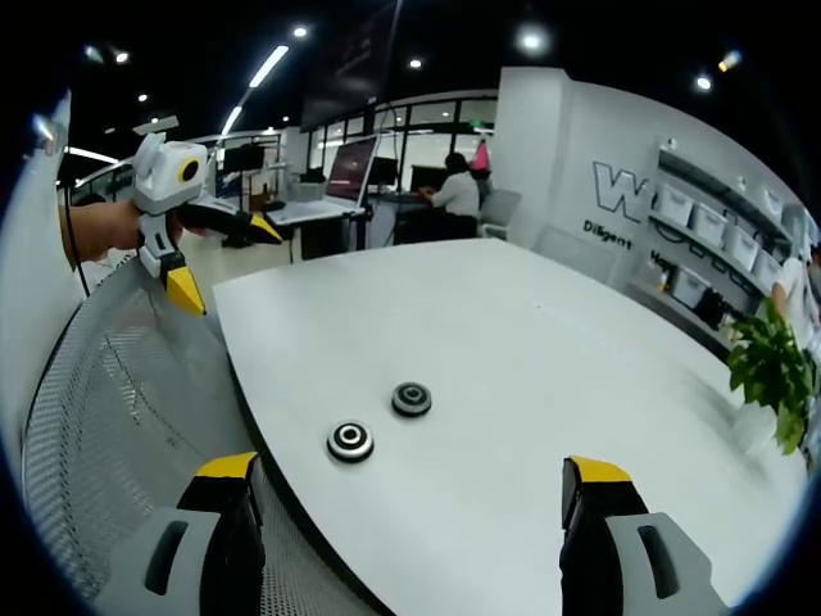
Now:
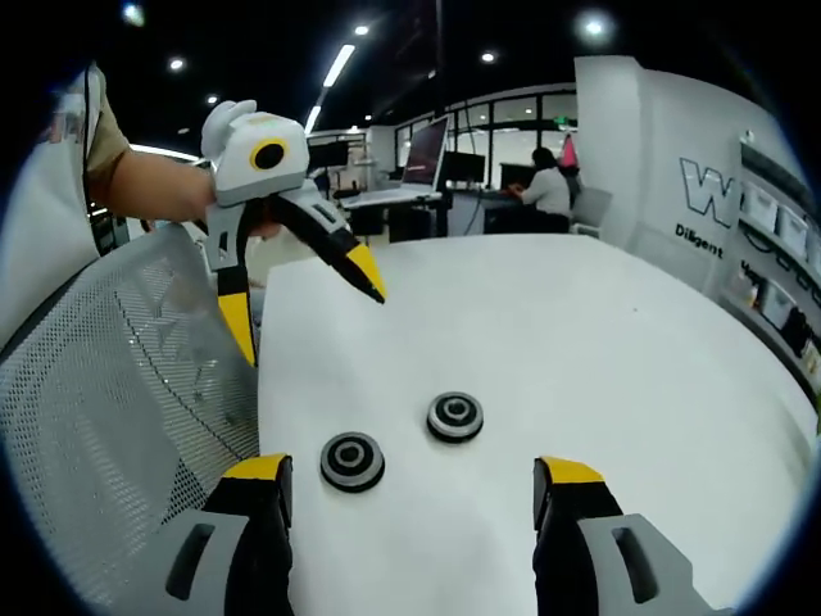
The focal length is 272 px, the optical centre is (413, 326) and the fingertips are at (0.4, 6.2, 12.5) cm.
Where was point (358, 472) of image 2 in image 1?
[357, 447]
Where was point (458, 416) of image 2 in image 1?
[415, 398]
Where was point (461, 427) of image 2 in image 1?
[417, 406]
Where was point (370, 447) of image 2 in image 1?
[363, 428]
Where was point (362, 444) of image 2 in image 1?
[357, 427]
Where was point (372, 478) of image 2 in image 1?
[367, 450]
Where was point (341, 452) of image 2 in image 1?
[344, 433]
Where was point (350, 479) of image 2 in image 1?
[352, 452]
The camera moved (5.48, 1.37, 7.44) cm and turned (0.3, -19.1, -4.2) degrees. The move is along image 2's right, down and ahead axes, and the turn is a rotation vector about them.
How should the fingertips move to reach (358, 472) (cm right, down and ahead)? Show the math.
Same point in image 1: (357, 447)
Lens distortion: large, but it has little effect on this depth
Corrected for the turn = (357, 447) rotated by (-0.3, 19.1, 4.2) degrees = (440, 446)
Disparity in x = 440 - 358 = 82 px
Pixels from centre = 440 - 413 = 27 px
Depth = (focal length * move right - pixels from centre * move ahead) / disparity = (272 * 5.48 - 27 * 7.44) / 82 = (1490.56 - 200.88) / 82 = 1289.68 / 82 = 15.7 cm
Right of the camera ≈ -3.6 cm
Down from the camera ≈ 9.6 cm
From the fingertips = (right, down, depth) - fingertips = (-3.6, 9.6, 15.7) - (0.4, 6.2, 12.5) = (-4.0, 3.4, 3.2) cm
If I closed now, would that point be between the fingertips? no
